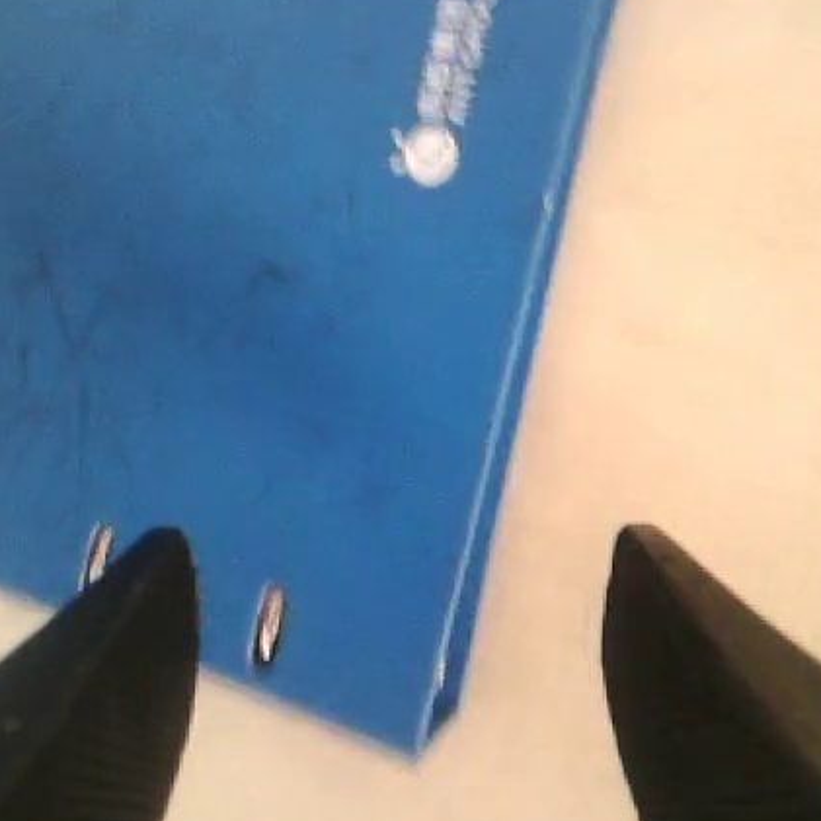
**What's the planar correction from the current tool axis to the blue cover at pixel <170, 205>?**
left 4.1 centimeters and up 3.2 centimeters

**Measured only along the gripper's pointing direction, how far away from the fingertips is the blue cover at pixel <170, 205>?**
7.6 centimeters

